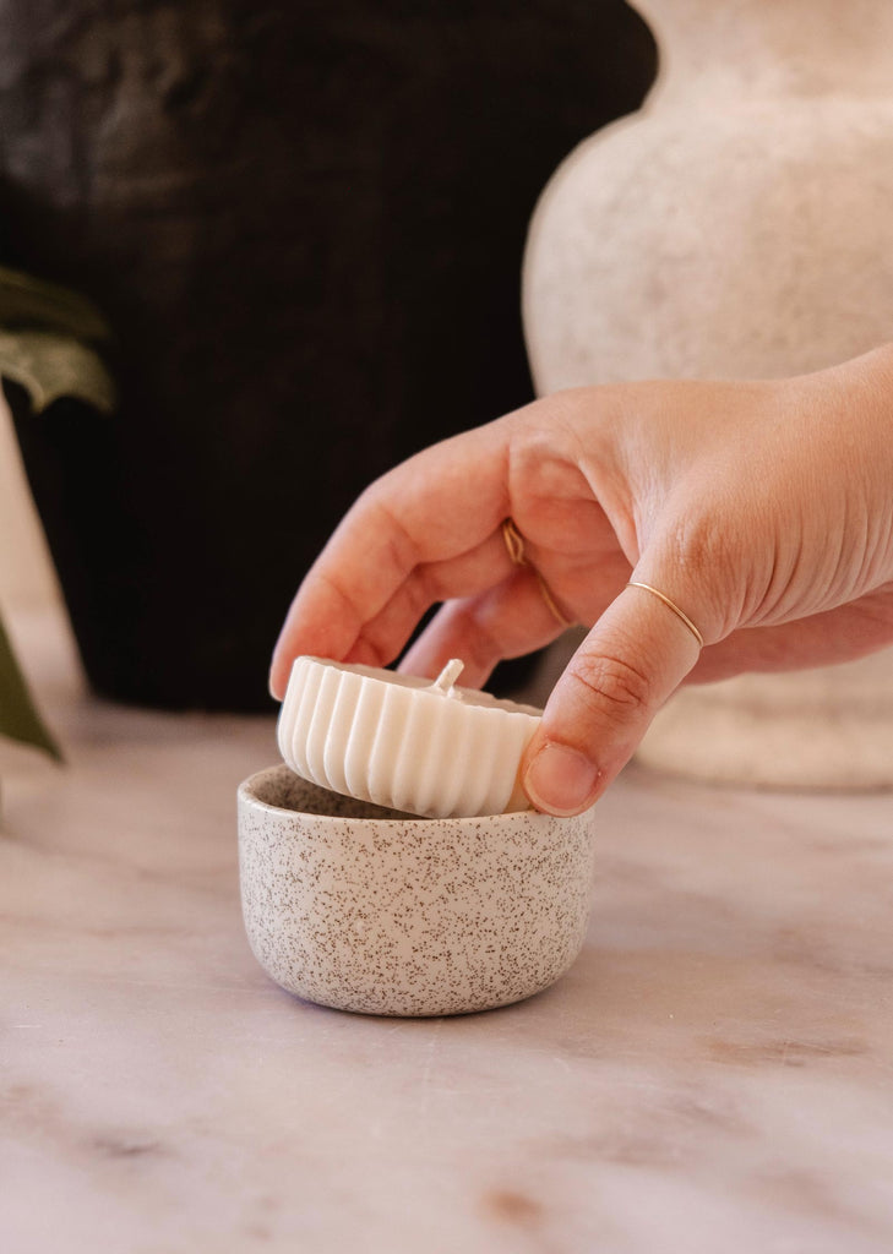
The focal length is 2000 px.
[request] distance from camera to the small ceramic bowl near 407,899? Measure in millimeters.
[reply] 427 mm
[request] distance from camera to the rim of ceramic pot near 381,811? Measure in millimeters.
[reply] 495 mm
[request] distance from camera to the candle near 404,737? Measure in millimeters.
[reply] 433 mm
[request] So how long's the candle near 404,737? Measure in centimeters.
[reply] 5.3 cm
